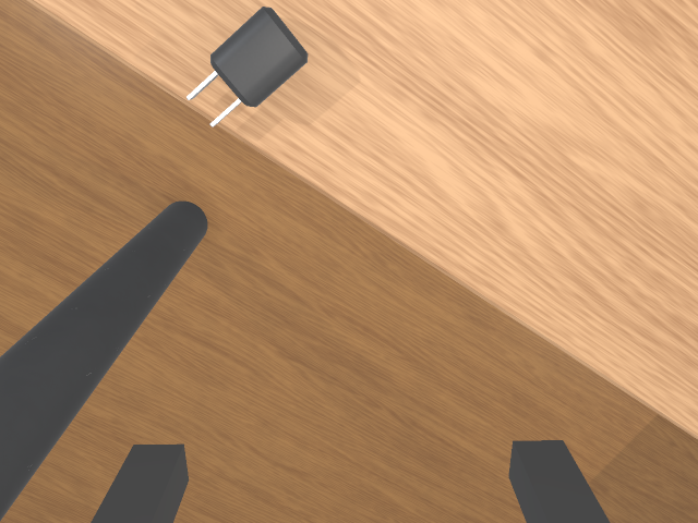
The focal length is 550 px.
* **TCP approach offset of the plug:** 10.5 centimeters
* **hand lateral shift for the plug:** 3.3 centimeters to the left
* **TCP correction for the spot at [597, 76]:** 10.0 centimeters to the right and 8.0 centimeters up
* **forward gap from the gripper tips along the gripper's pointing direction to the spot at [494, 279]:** 12.7 centimeters
